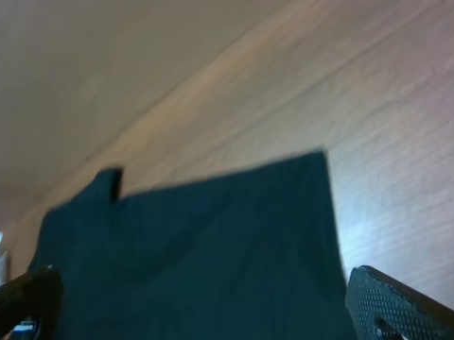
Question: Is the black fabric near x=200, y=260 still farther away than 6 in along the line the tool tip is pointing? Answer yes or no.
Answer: yes

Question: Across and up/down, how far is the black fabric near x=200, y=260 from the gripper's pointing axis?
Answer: left by 0.3 in, down by 9.5 in

